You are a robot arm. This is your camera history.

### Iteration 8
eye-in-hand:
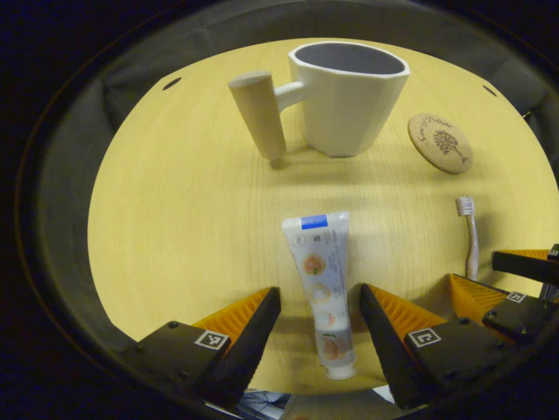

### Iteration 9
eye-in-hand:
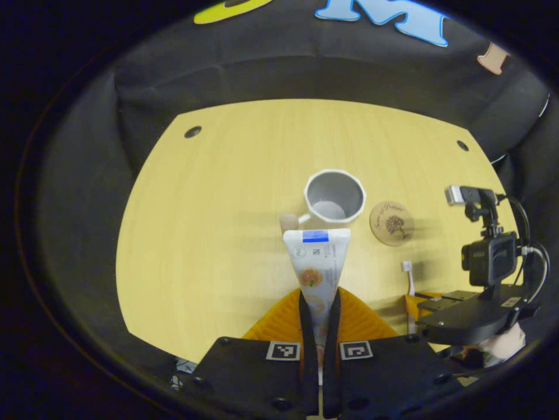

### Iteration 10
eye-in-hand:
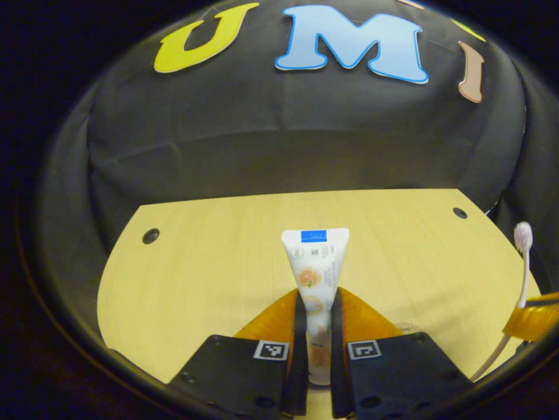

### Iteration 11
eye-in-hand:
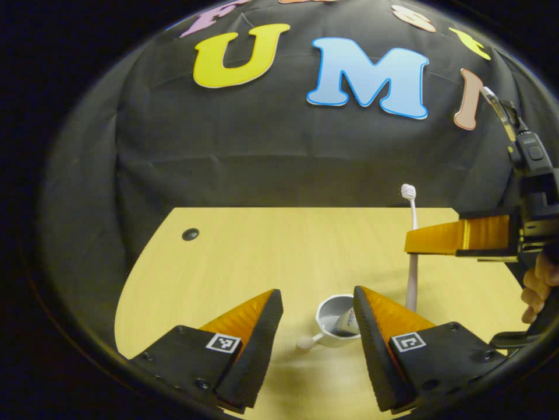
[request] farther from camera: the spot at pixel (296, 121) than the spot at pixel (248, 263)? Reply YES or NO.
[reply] YES
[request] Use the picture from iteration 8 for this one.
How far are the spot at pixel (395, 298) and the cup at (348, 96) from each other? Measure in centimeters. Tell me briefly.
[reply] Approximately 15.4 cm.
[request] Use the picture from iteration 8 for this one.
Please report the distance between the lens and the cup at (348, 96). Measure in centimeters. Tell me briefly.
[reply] 8.4 cm or so.
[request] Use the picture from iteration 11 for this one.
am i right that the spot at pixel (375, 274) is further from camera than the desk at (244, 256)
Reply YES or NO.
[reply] NO
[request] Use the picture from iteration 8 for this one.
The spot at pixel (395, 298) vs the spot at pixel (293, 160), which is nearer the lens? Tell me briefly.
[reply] The spot at pixel (395, 298), I think.
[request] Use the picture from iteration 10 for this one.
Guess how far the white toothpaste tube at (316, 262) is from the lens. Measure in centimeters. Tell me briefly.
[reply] Maybe 10.9 cm.
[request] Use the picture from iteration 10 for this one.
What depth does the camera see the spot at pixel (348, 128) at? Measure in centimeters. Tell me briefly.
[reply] It's roughly 39.9 cm from the lens.
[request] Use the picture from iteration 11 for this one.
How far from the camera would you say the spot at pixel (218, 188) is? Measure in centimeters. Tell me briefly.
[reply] 62.0 cm, roughly.
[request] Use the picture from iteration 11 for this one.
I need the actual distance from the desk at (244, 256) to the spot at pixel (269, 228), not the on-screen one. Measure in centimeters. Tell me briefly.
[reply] Best guess: 13.0 cm.
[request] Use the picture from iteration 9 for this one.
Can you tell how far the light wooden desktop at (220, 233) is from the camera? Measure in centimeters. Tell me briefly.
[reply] Maybe 33.4 cm.
